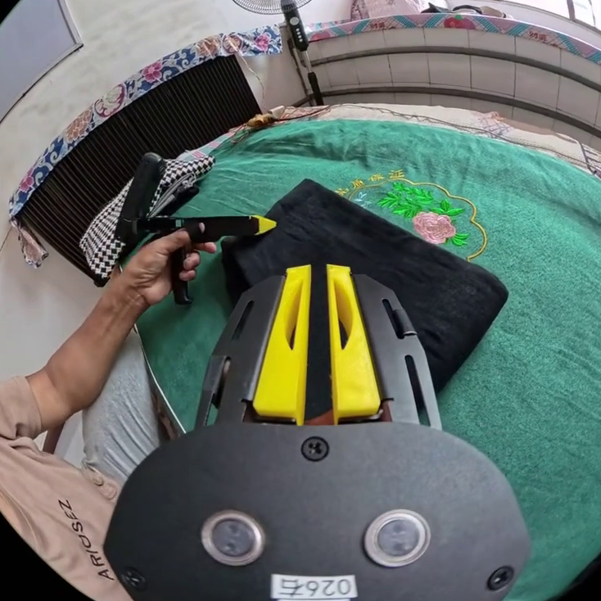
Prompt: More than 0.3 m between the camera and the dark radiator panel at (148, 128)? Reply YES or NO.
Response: YES

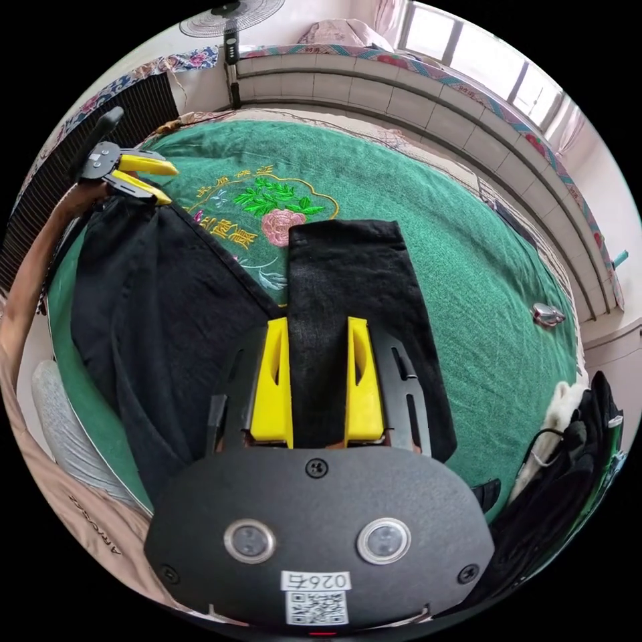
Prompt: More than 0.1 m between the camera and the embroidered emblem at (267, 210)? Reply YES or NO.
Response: YES

